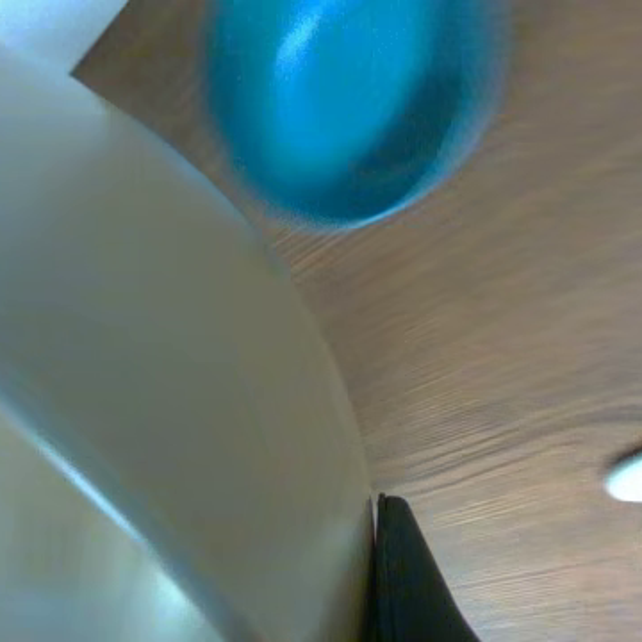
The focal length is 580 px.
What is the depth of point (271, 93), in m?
0.38
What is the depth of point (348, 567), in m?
0.07
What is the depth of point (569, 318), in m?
0.33
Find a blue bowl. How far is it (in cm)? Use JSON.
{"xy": [353, 81], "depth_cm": 35.6}
